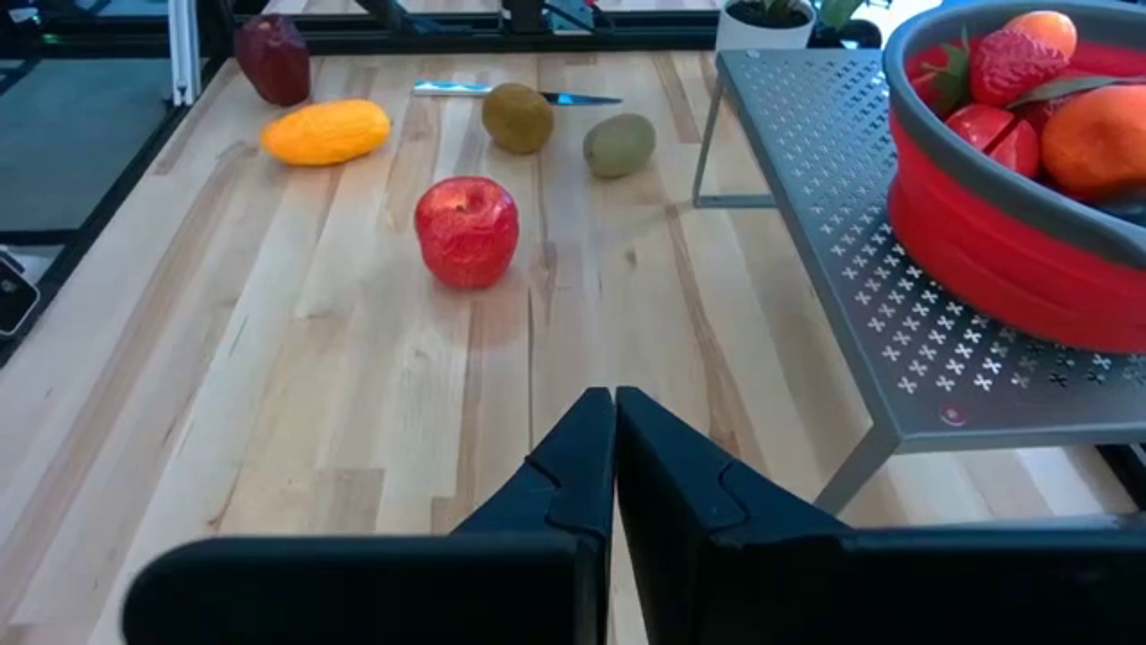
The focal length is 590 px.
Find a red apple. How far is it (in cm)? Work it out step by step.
Pixel: (468, 208)
Edges: (467, 178), (467, 287)
Apparent size = 287 - 178 = 109 px
Real size ≈ 7.8 cm
Depth = focal length · real size / apparent size = 590 · 7.8 / 109 = 42.2 cm
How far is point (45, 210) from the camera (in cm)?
50.4
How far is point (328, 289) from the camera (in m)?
0.45
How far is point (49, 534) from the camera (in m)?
0.32
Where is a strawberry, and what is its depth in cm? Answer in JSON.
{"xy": [1016, 61], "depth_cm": 25.7}
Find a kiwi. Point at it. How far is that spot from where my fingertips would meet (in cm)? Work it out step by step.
Where the fingertips would meet: at (626, 419), depth ≈ 10.9 cm
Kiwi: at (514, 108), depth ≈ 53.7 cm
Forward = object depth - fingertip depth = 53.7 - 10.9 = 42.8 cm
Right of the fingertips ≈ -6.1 cm
Down from the fingertips ≈ -21.3 cm
Distance = √(forward² + right² + down²) = √(42.8² + (-6.1)² + (-21.3)²) = 48.2 cm
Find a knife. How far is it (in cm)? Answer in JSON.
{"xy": [427, 88], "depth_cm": 64.4}
